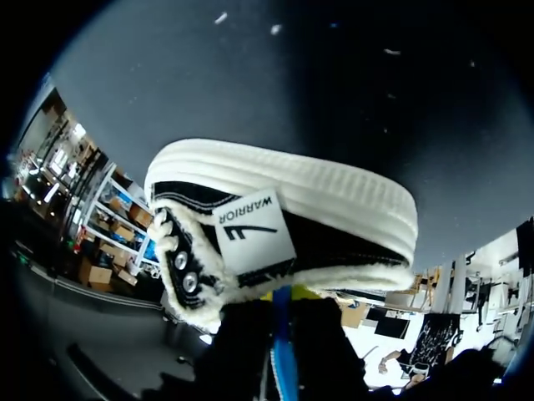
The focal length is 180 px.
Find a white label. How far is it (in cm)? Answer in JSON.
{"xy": [251, 229], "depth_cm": 8.3}
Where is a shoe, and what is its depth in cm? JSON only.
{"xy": [351, 219], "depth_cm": 7.6}
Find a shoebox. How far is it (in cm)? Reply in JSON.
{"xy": [138, 213], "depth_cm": 209.9}
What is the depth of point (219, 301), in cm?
7.4
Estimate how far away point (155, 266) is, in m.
2.812
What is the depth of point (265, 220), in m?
0.082
